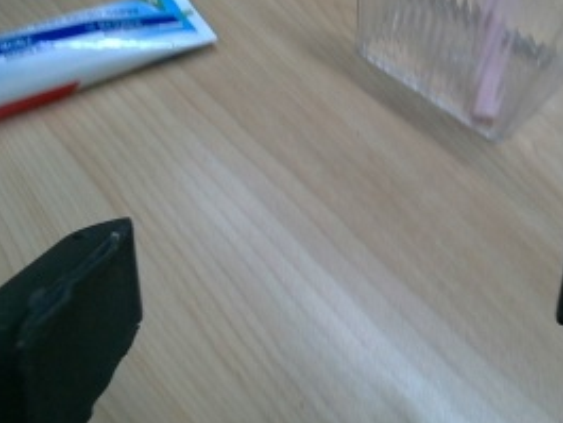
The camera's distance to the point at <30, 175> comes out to 23.2 cm.
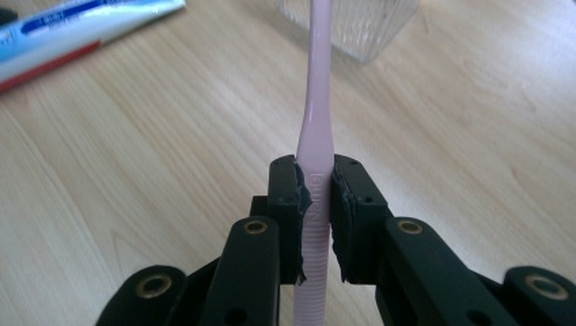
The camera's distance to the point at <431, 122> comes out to 21.7 cm.
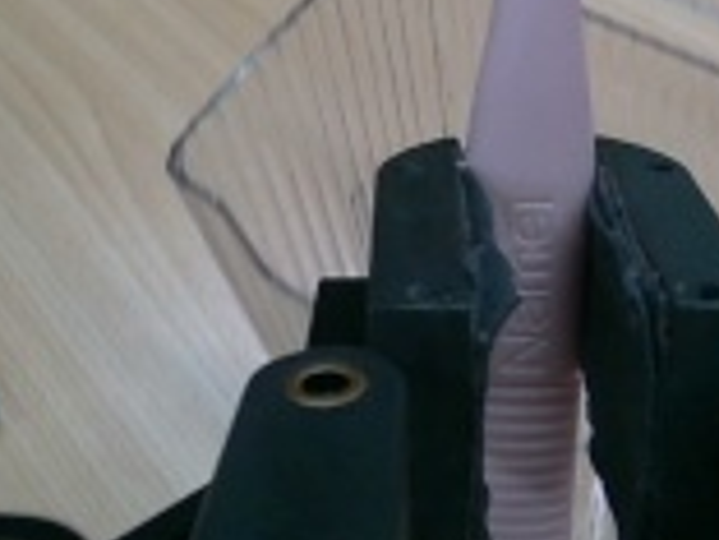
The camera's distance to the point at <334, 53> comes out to 21.1 cm.
